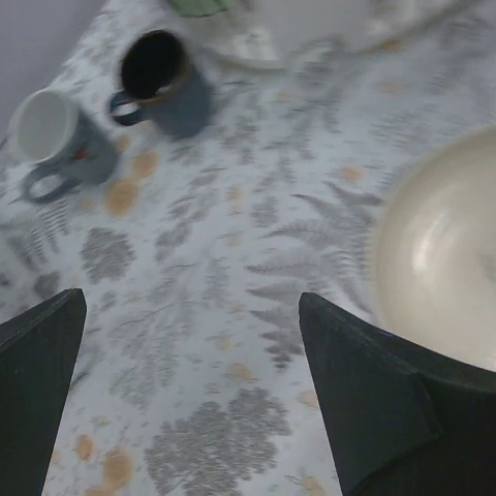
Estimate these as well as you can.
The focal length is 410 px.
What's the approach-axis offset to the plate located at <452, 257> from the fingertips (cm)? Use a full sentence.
Depth-wise, along the approach, the plate located at <452, 257> lies in front of the fingers by 9.7 cm.

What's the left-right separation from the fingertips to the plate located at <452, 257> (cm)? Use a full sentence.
The left-right offset of the plate located at <452, 257> with respect to the end effector is 18.2 cm right.

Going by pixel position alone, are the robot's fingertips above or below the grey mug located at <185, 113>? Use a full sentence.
In the photo, the robot's fingertips are below the grey mug located at <185, 113>.

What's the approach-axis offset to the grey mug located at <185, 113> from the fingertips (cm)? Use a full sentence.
Counting only the direction the gripper points, the grey mug located at <185, 113> is ahead of the jaw tips by 22.7 cm.

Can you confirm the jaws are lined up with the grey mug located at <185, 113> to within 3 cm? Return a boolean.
false

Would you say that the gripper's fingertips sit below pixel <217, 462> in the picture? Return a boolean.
False.

